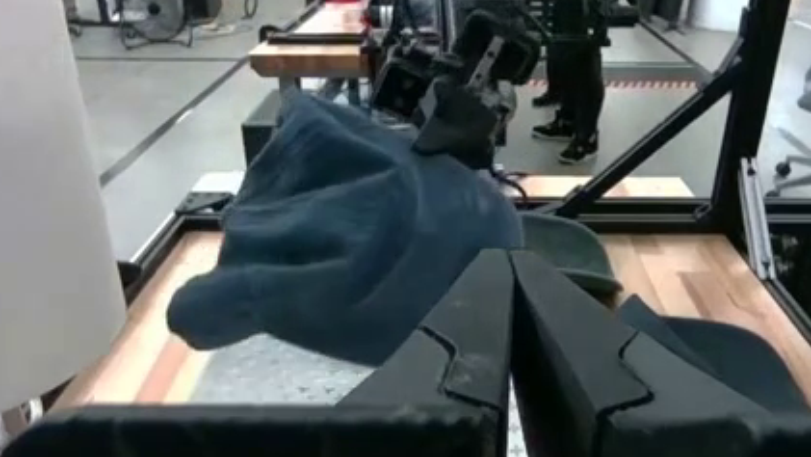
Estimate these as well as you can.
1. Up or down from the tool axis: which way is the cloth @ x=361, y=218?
Down.
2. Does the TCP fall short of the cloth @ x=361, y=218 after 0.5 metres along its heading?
No.
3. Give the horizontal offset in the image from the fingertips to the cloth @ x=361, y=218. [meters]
Left: 0.066 metres.
